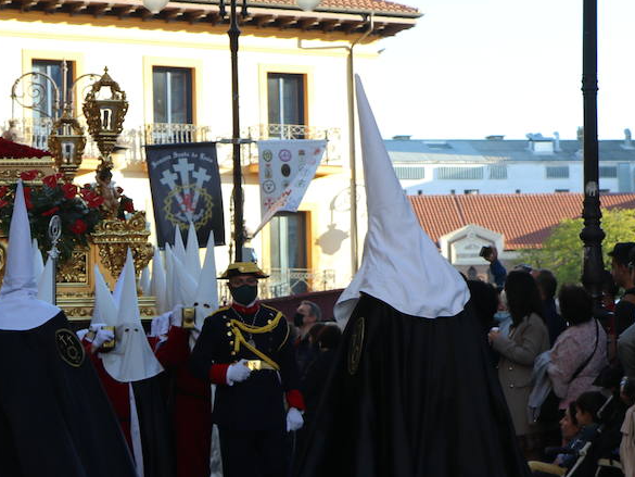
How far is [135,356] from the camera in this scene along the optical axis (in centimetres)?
1496

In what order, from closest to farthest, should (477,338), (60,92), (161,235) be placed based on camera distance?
(477,338) → (161,235) → (60,92)

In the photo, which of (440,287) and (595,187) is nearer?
(440,287)

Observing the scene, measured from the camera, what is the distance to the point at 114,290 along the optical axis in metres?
16.9

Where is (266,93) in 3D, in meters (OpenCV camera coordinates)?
(-1.37, -3.88, 53.16)

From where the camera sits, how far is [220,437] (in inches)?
519

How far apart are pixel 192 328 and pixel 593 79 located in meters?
4.03

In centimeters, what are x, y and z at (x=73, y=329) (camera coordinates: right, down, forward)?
(-169, 63, 1376)

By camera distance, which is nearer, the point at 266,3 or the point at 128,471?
the point at 128,471

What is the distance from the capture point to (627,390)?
11.7 m

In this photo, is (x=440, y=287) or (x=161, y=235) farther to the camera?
(x=161, y=235)

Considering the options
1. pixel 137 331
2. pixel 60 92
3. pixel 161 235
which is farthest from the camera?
pixel 60 92

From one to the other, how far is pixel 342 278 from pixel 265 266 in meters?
3.14

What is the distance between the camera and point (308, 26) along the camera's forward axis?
176 feet

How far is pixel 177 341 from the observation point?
15223mm

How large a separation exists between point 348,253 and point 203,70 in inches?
248

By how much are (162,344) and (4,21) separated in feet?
116

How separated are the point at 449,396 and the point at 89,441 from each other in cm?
458

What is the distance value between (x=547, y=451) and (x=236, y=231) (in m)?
8.71

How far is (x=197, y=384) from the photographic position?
49.1 feet

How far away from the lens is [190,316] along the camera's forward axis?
1527 cm

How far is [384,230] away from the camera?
935 centimetres

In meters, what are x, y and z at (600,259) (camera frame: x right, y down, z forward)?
(2.31, 0.17, 16.15)
